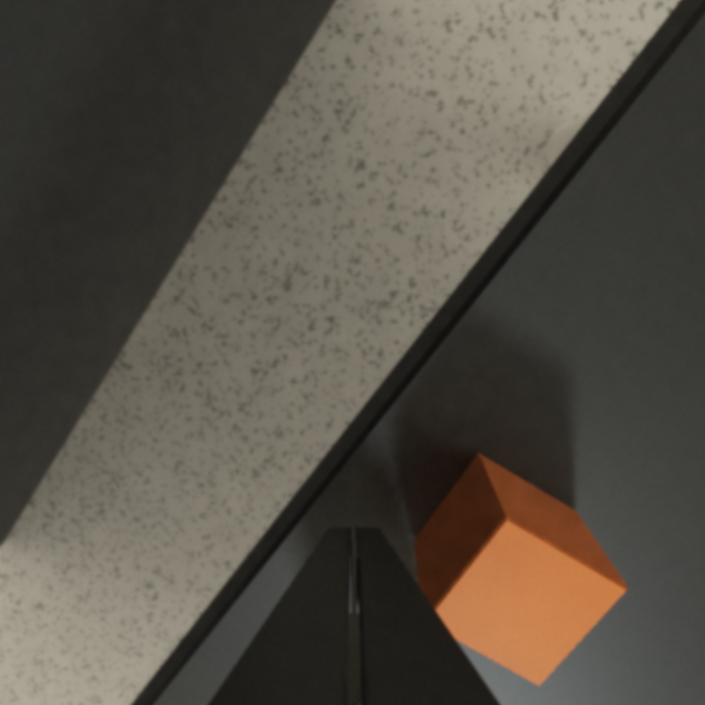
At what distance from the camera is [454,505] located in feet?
0.566

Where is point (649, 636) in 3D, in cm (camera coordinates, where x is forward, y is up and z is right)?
(19.3, -10.3, 10.7)

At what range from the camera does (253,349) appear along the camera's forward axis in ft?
3.742

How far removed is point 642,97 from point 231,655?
23.4cm

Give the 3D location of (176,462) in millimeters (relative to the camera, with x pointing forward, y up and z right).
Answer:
(1216, -255, -409)

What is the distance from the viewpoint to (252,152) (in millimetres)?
1042

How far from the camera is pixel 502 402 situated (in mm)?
173

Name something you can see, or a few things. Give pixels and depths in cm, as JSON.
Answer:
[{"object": "block", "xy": [513, 571], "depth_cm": 14.3}]

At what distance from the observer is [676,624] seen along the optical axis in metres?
0.191

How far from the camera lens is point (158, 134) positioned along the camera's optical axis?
67.4cm

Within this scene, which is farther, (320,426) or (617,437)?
(320,426)

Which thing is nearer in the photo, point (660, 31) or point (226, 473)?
point (660, 31)

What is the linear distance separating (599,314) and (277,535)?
5.31 inches

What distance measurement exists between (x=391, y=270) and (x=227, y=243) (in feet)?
1.126

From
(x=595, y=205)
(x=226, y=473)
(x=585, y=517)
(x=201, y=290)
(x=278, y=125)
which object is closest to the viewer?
(x=595, y=205)

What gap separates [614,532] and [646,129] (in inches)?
5.08

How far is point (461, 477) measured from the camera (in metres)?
0.180

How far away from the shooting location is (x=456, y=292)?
187mm
